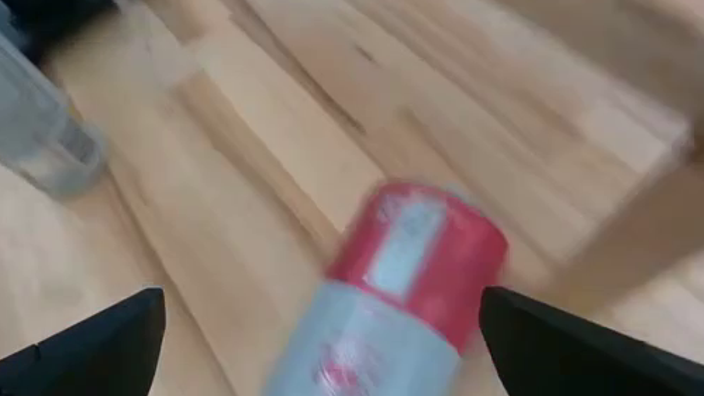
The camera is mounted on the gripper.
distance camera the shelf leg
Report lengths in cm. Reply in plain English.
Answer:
That's 21.8 centimetres.
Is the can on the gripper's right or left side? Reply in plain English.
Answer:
right
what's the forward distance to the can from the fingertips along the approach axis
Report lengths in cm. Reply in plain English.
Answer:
4.9 centimetres along the approach axis.
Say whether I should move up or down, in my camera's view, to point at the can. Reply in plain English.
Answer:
That's a move down.
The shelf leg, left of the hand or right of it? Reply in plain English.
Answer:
Easy: right.
